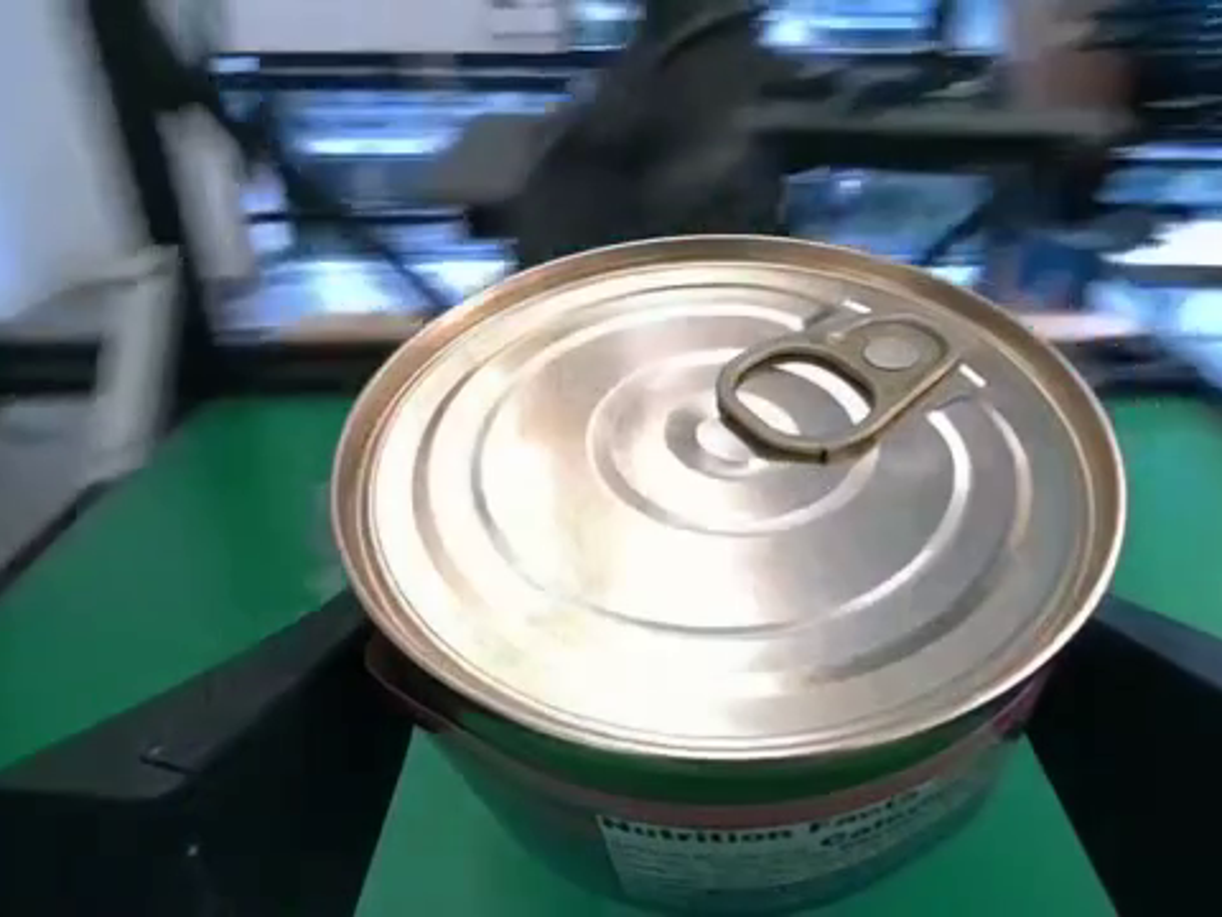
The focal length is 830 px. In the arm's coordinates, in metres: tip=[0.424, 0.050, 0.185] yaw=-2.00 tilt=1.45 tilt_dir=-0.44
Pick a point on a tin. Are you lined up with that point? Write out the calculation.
Tin: at (731, 510)
Spot straight below the gripper: (718, 601)
Offset right in the picture ≈ -0.002 m
Offset up in the picture ≈ -0.013 m (measured parallel to the ground, though from here the point appears above the landing spot)
Picture right, in the arm's axes = (cos(yaw), sin(yaw)) = (cos(-2.00), sin(-2.00)) = (-0.416, -0.909)
Picture up, in the arm's axes = (-sin(yaw), cos(yaw)) = (0.909, -0.416)
Move = offset right × picture right + offset up × picture up = -0.002 × (-0.416, -0.909) + (-0.013) × (0.909, -0.416) = (-0.011, 0.007) m
New position = tip + move = (0.424, 0.050) + (-0.011, 0.007) = (0.413, 0.057) m
Distance to move = √((-0.011)² + 0.007²) = 0.013 m
Lined up (within 0.02 m)? 0.013 < 0.02, so yes
